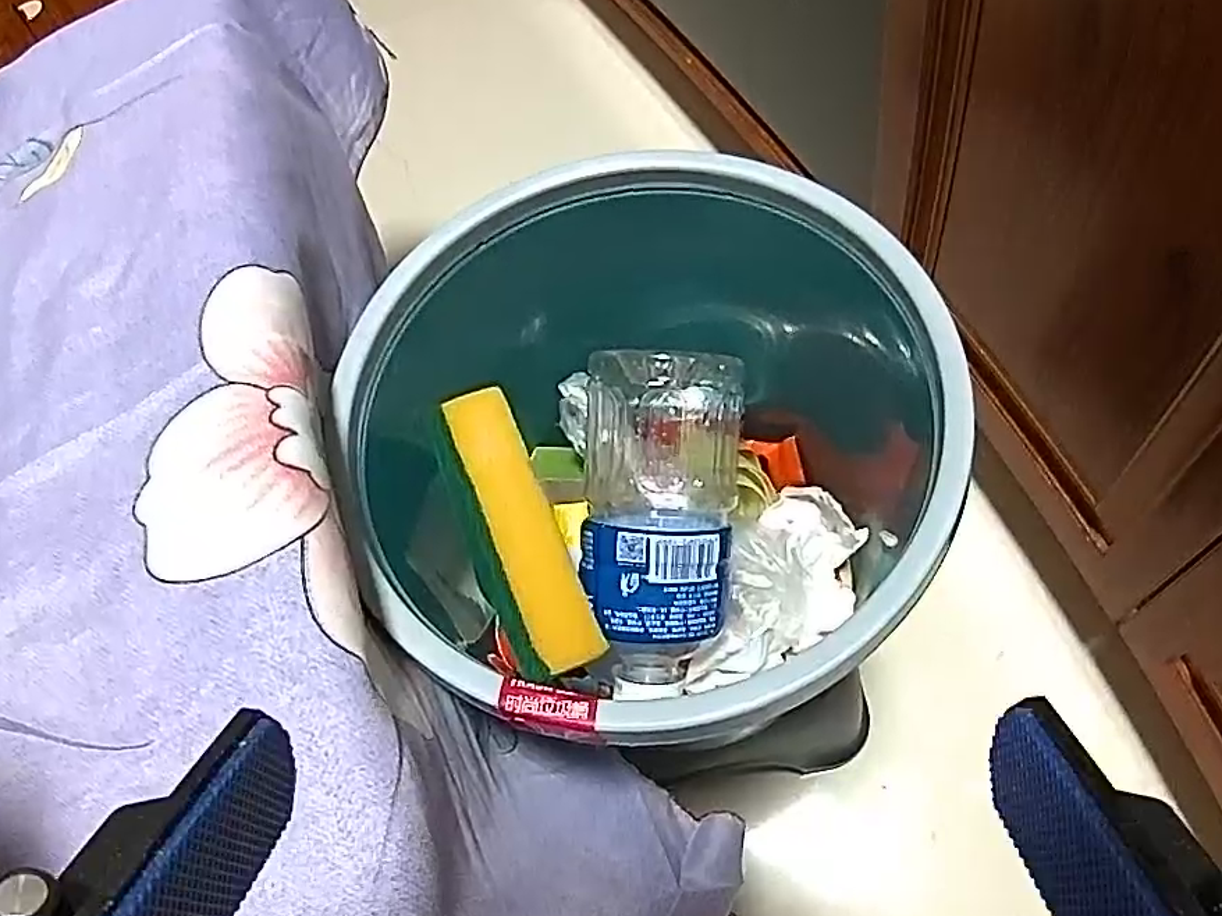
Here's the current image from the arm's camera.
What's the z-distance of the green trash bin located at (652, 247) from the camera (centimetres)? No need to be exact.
The camera is 38 cm from the green trash bin located at (652, 247).
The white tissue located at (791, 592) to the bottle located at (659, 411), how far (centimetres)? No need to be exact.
~10 cm
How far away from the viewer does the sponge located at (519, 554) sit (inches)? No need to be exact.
It's 12 in away.
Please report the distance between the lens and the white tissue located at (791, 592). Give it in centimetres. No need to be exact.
38 cm or so.
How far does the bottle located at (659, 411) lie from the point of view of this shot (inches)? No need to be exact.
14 in or so.
